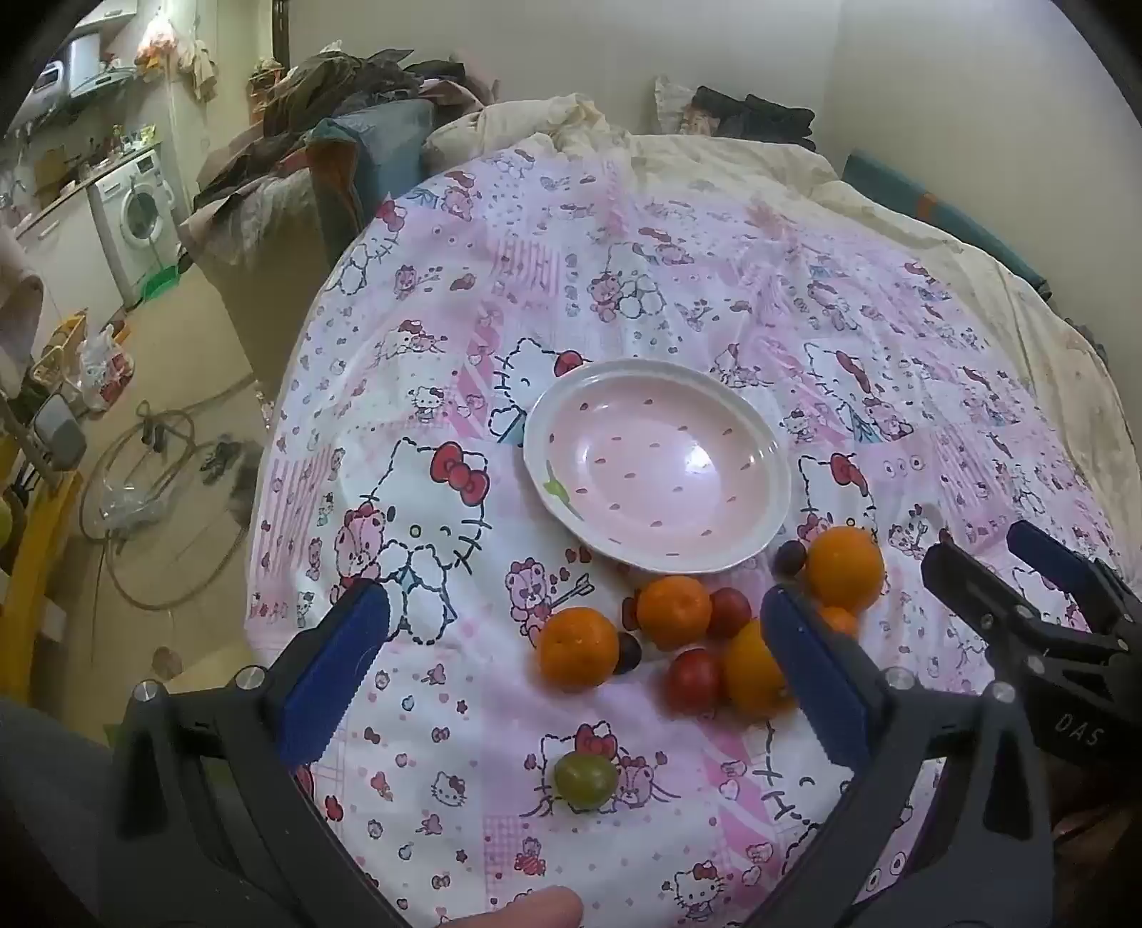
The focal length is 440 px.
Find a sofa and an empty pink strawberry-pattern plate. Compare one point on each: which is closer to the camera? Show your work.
Sofa: pixel (342, 135), depth ≈ 31.8 cm
Empty pink strawberry-pattern plate: pixel (657, 399), depth ≈ 37.2 cm
Depths: 31.8 < 37.2
Closer: sofa
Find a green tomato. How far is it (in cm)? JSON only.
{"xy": [586, 779], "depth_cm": 16.7}
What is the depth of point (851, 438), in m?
0.347
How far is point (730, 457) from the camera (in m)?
0.342
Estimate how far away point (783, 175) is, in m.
1.029
